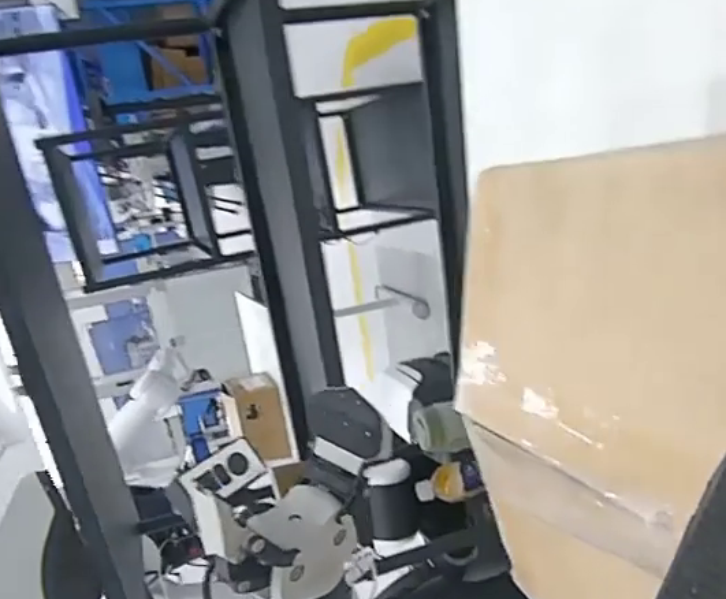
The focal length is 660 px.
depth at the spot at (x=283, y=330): 1055 mm.
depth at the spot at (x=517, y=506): 337 mm.
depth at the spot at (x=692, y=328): 207 mm.
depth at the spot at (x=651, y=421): 231 mm.
